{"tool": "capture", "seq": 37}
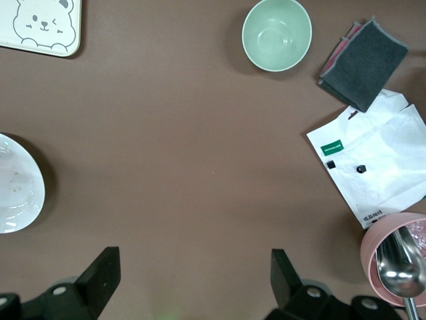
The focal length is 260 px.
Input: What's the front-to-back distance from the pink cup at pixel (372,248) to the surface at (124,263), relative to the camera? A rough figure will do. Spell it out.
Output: One hundred two millimetres.
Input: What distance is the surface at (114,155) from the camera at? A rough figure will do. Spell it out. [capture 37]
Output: Five hundred forty-eight millimetres.
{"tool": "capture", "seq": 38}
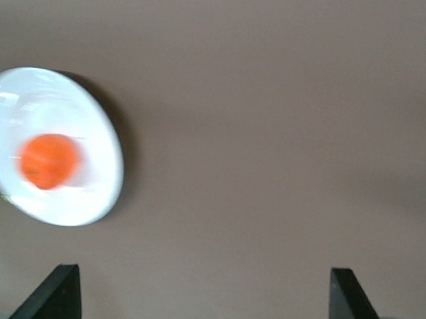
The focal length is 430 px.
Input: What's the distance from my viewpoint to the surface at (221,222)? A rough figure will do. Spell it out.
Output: Five hundred seventy millimetres.
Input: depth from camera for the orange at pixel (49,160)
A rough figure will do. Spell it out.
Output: Five hundred fifty-three millimetres.
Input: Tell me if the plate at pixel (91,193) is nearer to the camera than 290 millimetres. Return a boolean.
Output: False
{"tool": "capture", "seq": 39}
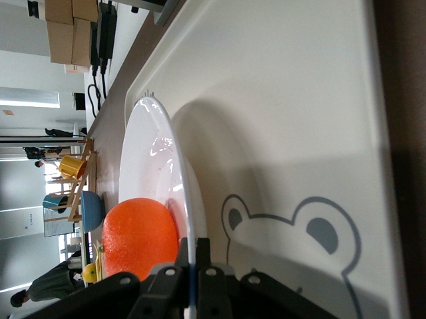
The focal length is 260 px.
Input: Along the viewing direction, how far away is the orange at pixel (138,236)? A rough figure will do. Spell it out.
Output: Two hundred three millimetres.
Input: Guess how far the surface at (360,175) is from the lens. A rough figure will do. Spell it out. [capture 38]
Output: Four hundred seventy-nine millimetres.
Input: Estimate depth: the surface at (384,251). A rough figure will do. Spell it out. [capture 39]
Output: Ninety-seven millimetres.
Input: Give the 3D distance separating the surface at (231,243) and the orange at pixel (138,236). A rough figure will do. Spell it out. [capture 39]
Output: Seventy-four millimetres.
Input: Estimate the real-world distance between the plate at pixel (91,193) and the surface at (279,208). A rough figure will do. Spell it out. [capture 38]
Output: Two hundred sixty-five millimetres.
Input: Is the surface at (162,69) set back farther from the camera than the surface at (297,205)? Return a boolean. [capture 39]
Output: True
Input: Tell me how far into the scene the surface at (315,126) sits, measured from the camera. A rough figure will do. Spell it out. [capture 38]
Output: Four hundred seventy-six millimetres.
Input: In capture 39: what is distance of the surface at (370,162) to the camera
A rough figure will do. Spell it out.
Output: One hundred one millimetres.
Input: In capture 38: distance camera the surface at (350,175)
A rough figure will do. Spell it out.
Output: Four hundred eighty-four millimetres.
